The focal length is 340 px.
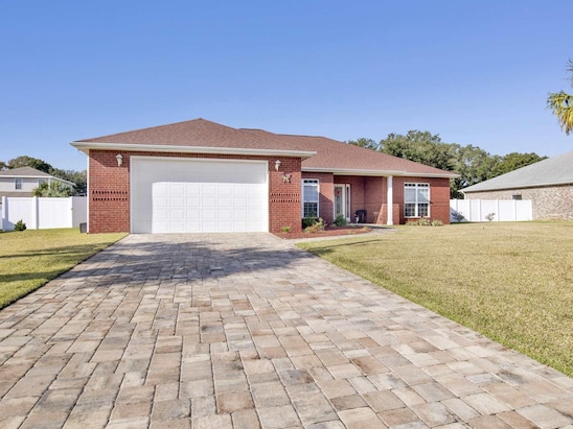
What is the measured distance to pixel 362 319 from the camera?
375cm

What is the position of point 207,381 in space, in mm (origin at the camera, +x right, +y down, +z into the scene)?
(-547, 1167, 2436)

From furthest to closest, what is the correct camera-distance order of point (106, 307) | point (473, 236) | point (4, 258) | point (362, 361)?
point (473, 236), point (4, 258), point (106, 307), point (362, 361)

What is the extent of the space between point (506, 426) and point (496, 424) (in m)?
0.05

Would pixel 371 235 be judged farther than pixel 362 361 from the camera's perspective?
Yes

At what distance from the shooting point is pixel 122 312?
406 cm

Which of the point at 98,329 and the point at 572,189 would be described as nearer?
the point at 98,329

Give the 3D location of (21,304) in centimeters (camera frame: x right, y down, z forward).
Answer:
(-323, 110, 437)

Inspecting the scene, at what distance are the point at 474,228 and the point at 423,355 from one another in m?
16.2

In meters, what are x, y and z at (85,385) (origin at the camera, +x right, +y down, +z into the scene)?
(-1.35, 1.16, 2.40)

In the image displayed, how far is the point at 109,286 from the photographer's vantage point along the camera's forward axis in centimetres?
532

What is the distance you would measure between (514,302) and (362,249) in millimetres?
4751

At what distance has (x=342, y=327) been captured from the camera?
3531 millimetres

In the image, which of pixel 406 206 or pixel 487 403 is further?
pixel 406 206

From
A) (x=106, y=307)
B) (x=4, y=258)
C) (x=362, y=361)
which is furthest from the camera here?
(x=4, y=258)

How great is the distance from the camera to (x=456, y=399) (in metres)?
2.13

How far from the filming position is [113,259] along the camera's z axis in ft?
25.2

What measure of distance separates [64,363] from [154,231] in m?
10.9

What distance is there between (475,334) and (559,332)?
84 centimetres

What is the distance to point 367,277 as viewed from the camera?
578 centimetres

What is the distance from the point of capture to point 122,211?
505 inches

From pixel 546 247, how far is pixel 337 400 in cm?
955

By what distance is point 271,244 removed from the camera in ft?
33.5
